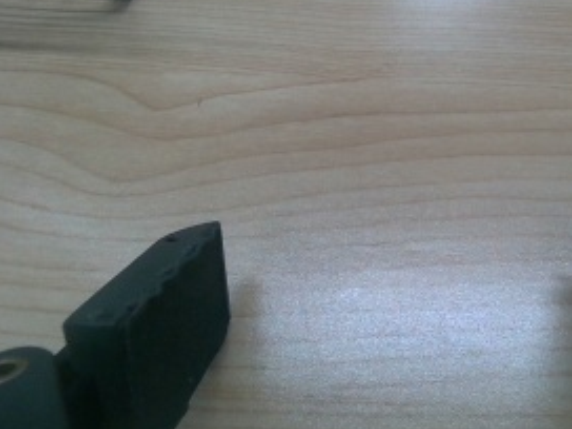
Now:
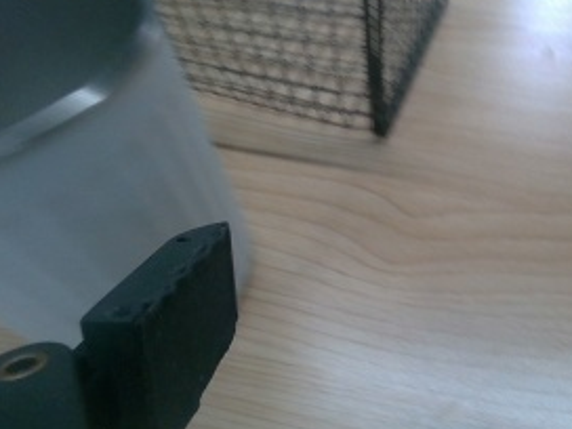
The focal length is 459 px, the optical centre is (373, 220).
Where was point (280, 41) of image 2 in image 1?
out of view
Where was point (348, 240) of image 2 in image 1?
[54, 157]
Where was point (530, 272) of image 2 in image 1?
[323, 165]
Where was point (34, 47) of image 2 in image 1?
out of view
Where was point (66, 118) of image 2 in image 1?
out of view
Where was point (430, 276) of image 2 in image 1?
[175, 192]
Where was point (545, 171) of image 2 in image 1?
[352, 24]
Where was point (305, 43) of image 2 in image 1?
out of view
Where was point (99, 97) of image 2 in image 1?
out of view
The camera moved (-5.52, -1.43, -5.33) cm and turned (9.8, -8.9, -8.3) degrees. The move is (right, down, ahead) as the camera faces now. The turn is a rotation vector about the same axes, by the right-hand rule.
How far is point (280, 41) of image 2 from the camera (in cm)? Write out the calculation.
In image 1: out of view, so can't triangulate
Estimated depth ~ 28.9 cm
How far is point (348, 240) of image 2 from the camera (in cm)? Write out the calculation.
In image 1: (54, 157)
Lens distortion: small
Corrected for the turn = (54, 157) rotated by (-9.8, 8.9, 8.3) degrees = (159, 202)
Parallax in x = 159 - 348 = -189 px
Pixels from centre = 159 - 373 = -214 px
Depth = (focal length * move right - pixels from centre * move ahead) / parallax = (459 * (-5.52) - (-214) * (-5.33)) / (-189) = (-2533.68 - 1140.62) / (-189) = -3674.3 / (-189) = 19.4 cm
